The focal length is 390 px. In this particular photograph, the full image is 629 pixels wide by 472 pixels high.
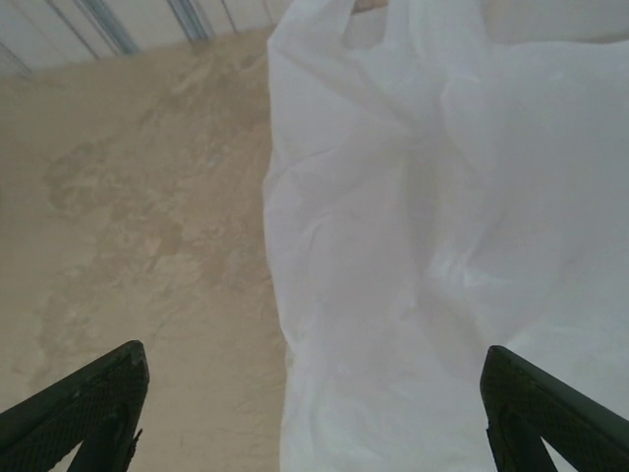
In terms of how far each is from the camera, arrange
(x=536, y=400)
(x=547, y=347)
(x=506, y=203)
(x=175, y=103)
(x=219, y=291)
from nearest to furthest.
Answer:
(x=536, y=400), (x=547, y=347), (x=506, y=203), (x=219, y=291), (x=175, y=103)

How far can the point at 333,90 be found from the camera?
0.281m

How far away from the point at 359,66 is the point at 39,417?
0.315 meters

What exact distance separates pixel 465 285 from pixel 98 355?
0.268 m

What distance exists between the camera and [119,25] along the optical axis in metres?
0.389

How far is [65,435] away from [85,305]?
0.280m

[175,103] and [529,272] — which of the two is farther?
[175,103]

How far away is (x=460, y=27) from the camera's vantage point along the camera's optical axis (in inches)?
10.49

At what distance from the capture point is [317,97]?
0.916 ft

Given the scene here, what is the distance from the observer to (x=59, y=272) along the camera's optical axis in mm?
327

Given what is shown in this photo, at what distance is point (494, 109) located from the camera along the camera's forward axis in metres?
0.256

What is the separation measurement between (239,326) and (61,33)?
1.194ft

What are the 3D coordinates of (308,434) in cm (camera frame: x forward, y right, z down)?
(17.6, -0.2, 9.2)

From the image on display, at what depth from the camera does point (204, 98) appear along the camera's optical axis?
14.60 inches

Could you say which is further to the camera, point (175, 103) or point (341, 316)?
point (175, 103)

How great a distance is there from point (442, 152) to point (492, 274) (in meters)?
0.090

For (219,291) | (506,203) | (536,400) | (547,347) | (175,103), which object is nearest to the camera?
(536,400)

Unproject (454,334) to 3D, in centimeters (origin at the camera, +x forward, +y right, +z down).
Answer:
(21.7, 8.0, 5.7)

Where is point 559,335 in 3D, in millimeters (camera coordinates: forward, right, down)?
(196, 127, 52)

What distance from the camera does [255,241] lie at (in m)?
0.302

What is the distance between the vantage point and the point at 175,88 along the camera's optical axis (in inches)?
15.14

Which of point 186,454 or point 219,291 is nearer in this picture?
point 186,454

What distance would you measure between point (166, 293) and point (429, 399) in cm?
20.8
